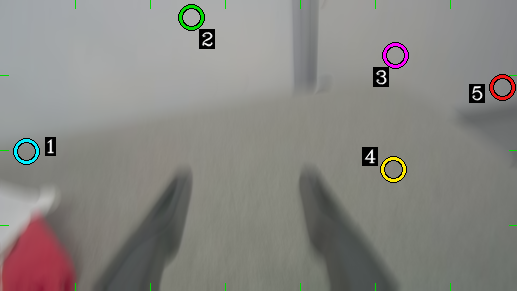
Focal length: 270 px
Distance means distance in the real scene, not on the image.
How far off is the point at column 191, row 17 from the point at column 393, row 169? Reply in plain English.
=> Around 0.41 m, point to point.
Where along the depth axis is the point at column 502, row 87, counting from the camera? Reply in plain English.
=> 0.78 m or so.
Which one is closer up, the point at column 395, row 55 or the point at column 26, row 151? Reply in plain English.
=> I'd say the point at column 26, row 151.
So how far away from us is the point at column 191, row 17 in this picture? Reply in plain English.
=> Approximately 0.46 m.
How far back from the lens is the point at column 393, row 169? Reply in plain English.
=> 0.26 m from the camera.
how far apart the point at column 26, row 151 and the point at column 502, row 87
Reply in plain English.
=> ~1.12 m
